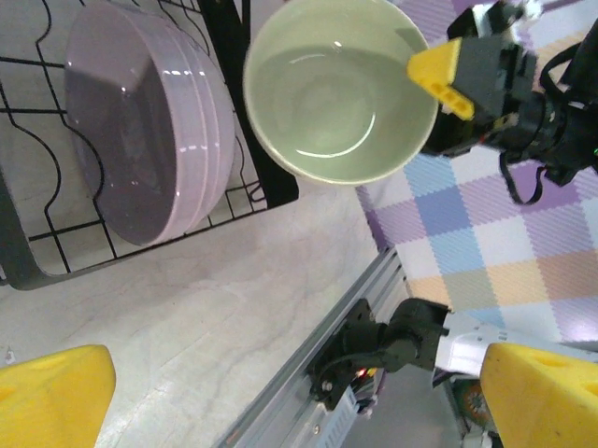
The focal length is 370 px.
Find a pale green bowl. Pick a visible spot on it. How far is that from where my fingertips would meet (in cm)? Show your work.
Where the fingertips would meet: at (296, 364), depth ≈ 9.3 cm
Pale green bowl: at (337, 111), depth ≈ 32.0 cm
Forward = object depth − fingertip depth = 32.0 − 9.3 = 22.7 cm
Right of the fingertips ≈ 3.8 cm
Down from the fingertips ≈ -13.5 cm
Total distance = √(forward² + right² + down²) = √(22.7² + 3.8² + (-13.5)²) = 26.7 cm
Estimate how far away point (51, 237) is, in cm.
27.3
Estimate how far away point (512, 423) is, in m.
0.082
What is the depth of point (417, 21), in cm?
65.6
